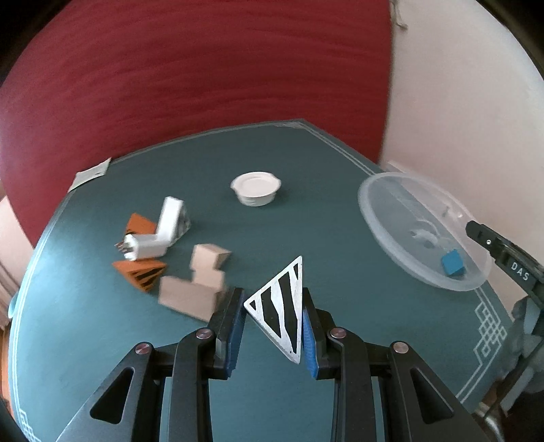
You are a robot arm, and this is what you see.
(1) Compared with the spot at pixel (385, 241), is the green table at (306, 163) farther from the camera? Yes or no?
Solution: yes
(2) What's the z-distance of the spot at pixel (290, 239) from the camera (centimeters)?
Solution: 25
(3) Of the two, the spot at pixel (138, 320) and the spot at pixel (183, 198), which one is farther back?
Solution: spot at pixel (183, 198)
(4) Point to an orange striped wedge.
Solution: (140, 271)
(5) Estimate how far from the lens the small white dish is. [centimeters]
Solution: 30
